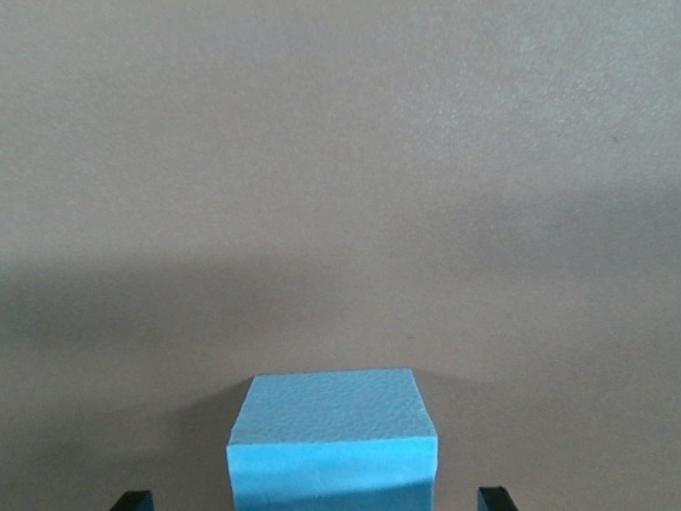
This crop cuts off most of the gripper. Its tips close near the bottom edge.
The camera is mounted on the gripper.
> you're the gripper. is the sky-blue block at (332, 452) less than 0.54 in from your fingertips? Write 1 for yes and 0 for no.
0
